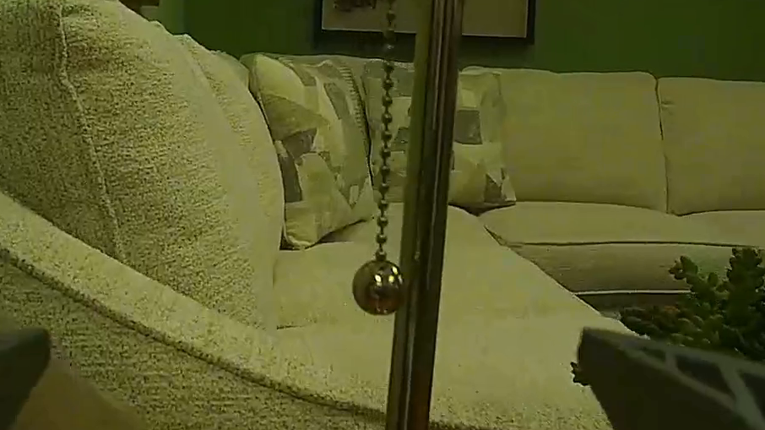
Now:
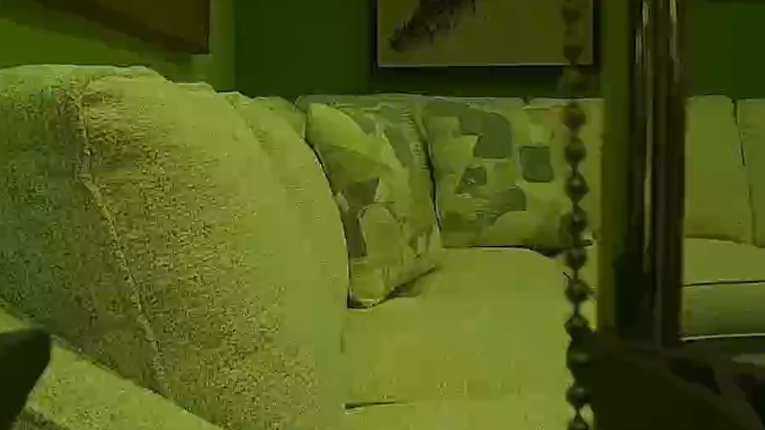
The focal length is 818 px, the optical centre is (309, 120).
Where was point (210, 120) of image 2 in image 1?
[167, 46]
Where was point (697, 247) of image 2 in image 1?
[612, 210]
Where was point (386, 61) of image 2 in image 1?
[329, 23]
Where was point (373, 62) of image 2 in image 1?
[317, 24]
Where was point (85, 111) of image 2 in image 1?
[65, 19]
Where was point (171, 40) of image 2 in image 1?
out of view
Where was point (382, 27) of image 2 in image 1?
out of view
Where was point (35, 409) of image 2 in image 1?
[18, 255]
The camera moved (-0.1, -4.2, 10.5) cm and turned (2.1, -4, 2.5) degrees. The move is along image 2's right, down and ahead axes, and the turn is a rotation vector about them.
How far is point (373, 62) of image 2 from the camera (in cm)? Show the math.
Same point in image 1: (317, 24)
Lens distortion: small
Without the rotation = (317, 24) rotated by (-2.1, 4, -2.5) degrees = (371, 53)
Parallax in y = 53 - 62 = -9 px, too small to triangulate
Depth ≈ 281.4 cm
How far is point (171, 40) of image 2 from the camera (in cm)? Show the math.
Same point in image 1: out of view, so can't triangulate
Depth ≈ 173.9 cm
